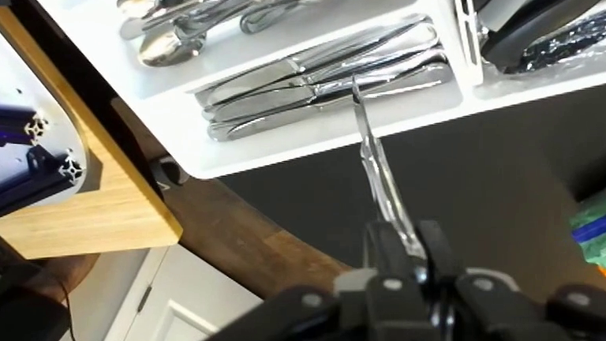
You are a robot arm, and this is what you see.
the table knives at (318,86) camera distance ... 499 millimetres.
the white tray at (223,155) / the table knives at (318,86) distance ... 125 millimetres.
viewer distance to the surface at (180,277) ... 2061 millimetres.
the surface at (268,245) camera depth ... 2050 millimetres.
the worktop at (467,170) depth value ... 544 millimetres.
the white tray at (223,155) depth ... 565 millimetres.
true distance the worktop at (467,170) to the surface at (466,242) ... 108 millimetres.
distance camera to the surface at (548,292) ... 644 millimetres.
